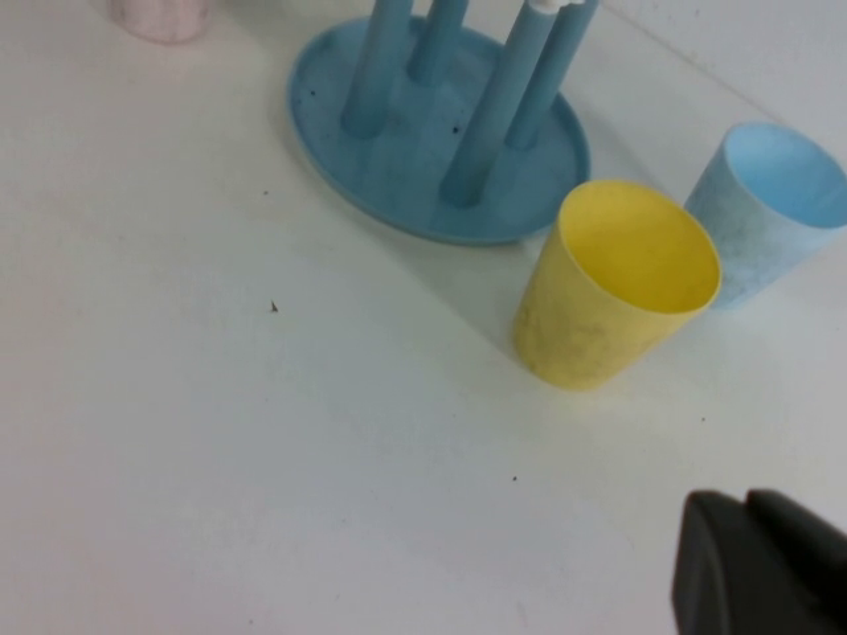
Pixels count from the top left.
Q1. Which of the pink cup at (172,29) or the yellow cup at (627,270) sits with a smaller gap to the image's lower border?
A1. the yellow cup

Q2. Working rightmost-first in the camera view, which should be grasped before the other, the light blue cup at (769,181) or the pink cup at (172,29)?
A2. the light blue cup

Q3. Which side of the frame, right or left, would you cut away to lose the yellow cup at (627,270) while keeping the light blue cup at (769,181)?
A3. left

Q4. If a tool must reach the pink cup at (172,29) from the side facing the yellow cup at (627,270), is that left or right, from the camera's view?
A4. right

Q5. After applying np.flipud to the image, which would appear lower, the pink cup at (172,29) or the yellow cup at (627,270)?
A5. the pink cup

